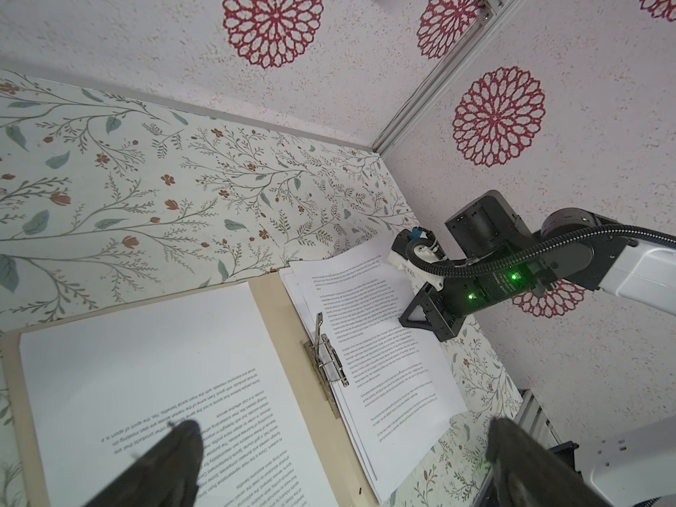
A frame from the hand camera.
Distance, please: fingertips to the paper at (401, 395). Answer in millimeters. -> 418 mm.
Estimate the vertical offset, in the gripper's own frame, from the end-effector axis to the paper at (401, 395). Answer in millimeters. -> 302 mm down.
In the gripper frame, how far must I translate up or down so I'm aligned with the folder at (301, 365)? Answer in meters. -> 0.203 m down.
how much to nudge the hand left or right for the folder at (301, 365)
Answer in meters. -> 0.061 m to the left.
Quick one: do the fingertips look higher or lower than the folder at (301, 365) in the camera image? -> Lower.
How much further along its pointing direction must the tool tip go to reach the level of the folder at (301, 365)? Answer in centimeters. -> 23.8 cm.
